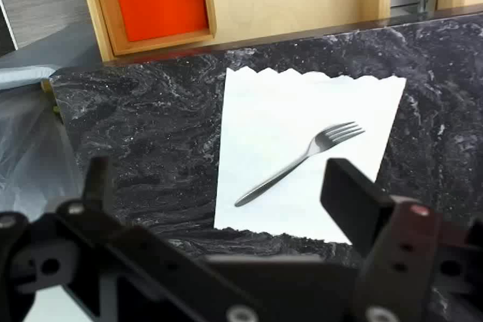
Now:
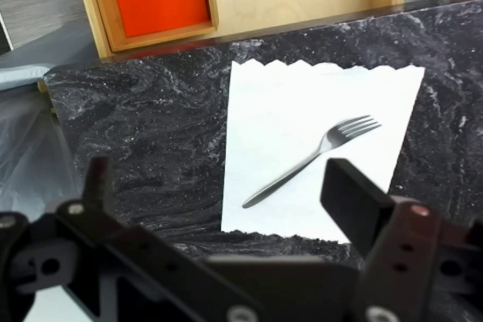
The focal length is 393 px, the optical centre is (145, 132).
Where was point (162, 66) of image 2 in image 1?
[161, 71]
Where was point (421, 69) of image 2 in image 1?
[403, 80]
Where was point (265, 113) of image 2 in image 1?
[257, 117]
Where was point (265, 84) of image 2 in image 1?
[259, 90]
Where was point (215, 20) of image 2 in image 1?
[213, 28]
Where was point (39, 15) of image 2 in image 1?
[44, 15]
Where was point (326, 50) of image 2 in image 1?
[315, 60]
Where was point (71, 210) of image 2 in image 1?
on the gripper
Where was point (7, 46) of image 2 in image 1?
[11, 46]
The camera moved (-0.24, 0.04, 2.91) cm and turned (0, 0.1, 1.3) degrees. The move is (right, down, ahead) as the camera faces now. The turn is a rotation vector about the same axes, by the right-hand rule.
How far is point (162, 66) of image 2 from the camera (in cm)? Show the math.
In image 1: (161, 71)
Lens distortion: small
With the camera's turn undone = (161, 71) rotated by (0, -0.1, -1.3) degrees = (159, 71)
Shift in y = 71 − 66 = 5 px, too small to triangulate
Estimated depth ≈ 47.0 cm
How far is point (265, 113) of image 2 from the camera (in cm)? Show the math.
In image 1: (257, 117)
Lens distortion: small
With the camera's turn undone = (257, 117) rotated by (0, -0.1, -1.3) degrees = (256, 114)
Shift in x = 256 − 265 = -9 px, too small to triangulate
Estimated depth ≈ 46.7 cm
